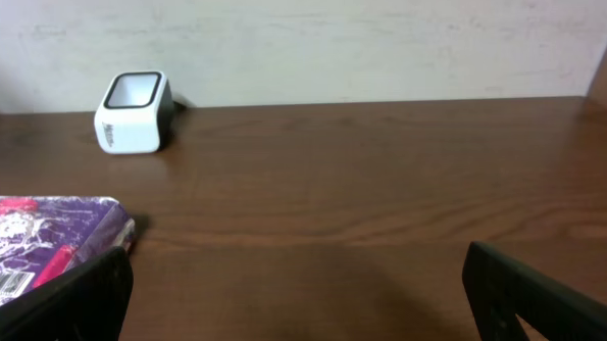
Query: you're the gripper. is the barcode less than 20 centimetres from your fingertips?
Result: No.
